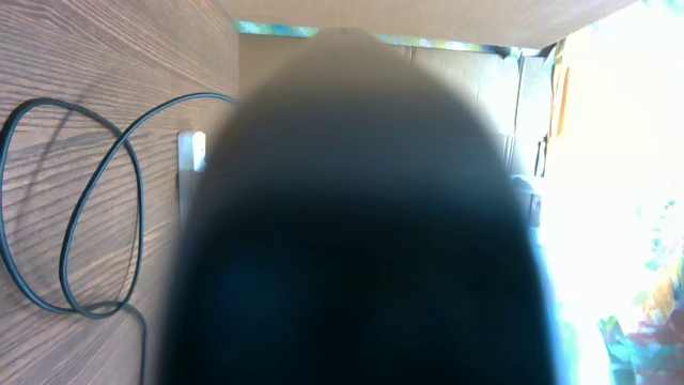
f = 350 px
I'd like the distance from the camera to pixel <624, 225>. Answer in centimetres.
100.5
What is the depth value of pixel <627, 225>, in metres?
1.005
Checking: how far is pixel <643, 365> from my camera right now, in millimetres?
1115
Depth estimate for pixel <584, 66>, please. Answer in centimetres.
91.4
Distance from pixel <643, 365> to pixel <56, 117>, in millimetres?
1592
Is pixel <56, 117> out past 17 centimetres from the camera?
yes
